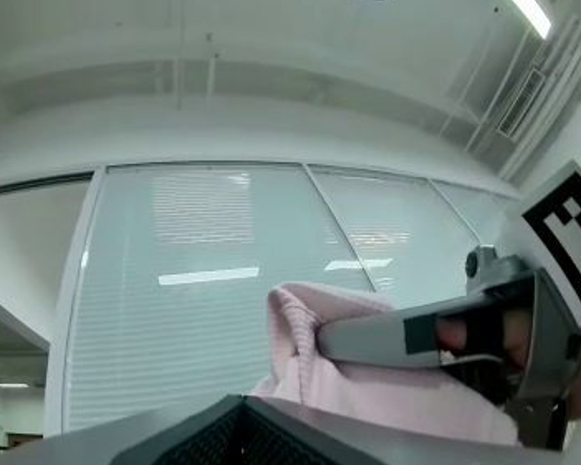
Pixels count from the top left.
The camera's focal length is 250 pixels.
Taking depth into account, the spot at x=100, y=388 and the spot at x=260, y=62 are 237.9 cm apart.
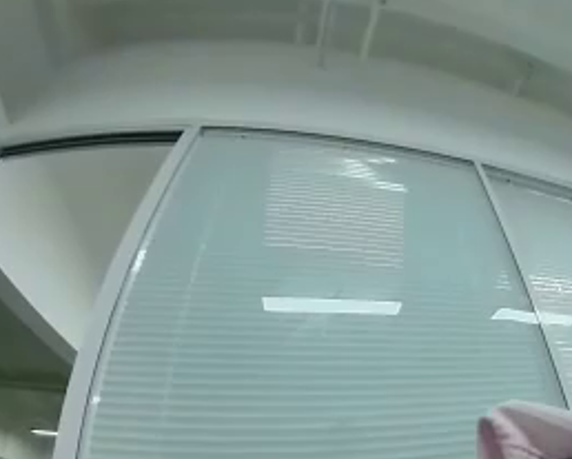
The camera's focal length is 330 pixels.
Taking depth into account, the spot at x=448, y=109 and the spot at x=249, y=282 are 146.8 cm apart.
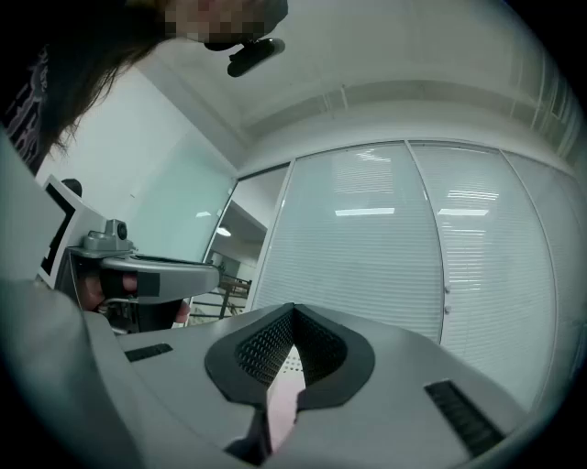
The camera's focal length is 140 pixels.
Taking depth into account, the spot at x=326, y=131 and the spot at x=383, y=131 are 67.7 cm apart.
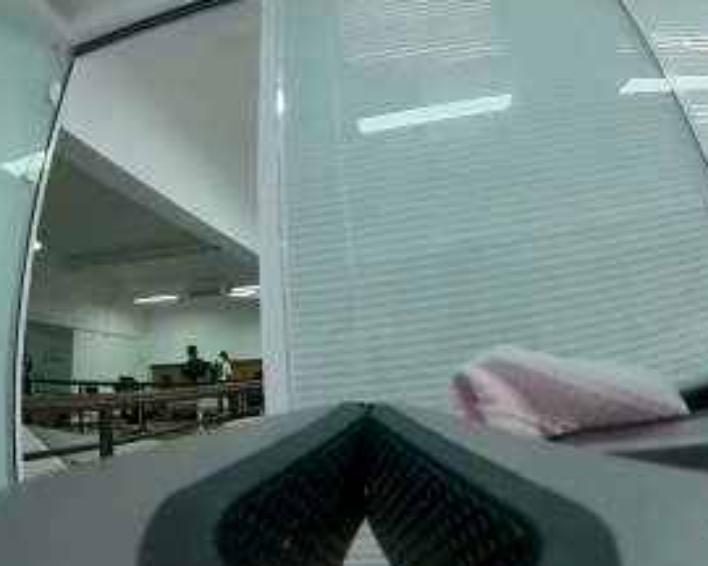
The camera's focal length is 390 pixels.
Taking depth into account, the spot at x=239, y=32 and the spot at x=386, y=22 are 144.4 cm apart.
